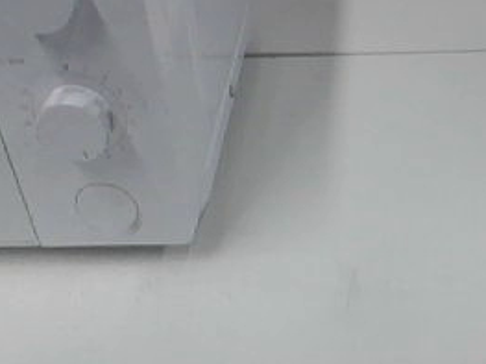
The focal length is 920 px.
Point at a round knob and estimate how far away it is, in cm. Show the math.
Pixel: (76, 121)
Edge pixels: (40, 113), (111, 133)
Span in the image = √((111 - 40)² + (133 - 113)²) = 74 px
True span ≈ 3.6 cm
Depth = focal length × true span / span in the image = 920 × 3.6 / 74 = 44.8 cm
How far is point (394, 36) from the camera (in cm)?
74.1
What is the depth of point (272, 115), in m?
0.667
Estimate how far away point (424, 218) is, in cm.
57.4
